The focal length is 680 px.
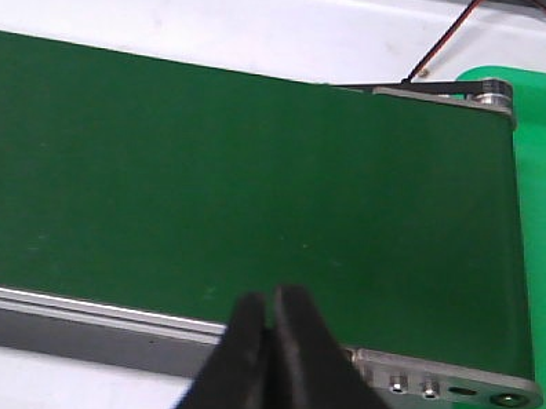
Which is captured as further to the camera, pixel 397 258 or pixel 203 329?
pixel 397 258

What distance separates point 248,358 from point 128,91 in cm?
28.5

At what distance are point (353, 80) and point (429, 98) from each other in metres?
0.104

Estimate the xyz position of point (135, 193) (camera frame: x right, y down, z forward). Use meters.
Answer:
(-0.065, -0.005, 0.321)

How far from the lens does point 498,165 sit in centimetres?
34.9

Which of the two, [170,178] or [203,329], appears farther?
[170,178]

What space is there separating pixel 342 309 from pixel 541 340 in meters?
0.133

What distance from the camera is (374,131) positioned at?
1.163 feet

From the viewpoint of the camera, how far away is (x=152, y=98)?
0.353 m

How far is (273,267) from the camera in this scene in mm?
306

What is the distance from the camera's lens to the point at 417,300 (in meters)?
0.303

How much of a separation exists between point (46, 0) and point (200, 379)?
1.500 ft

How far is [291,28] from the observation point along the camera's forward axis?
489mm

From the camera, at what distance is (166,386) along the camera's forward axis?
0.342 metres

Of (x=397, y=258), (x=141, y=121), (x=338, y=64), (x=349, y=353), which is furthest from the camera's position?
(x=338, y=64)

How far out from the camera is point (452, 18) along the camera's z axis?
51.0 cm

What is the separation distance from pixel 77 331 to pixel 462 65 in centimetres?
32.4

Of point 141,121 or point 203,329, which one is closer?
point 203,329

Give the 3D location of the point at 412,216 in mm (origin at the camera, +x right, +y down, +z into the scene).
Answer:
(67, 6, 328)

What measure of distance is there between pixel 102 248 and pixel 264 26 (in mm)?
247

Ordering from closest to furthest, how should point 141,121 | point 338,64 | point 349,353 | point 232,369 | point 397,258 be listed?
point 232,369
point 349,353
point 397,258
point 141,121
point 338,64

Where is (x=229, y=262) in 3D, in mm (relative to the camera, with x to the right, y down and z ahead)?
(-19, 26, 306)

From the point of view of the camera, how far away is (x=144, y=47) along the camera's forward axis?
464 mm
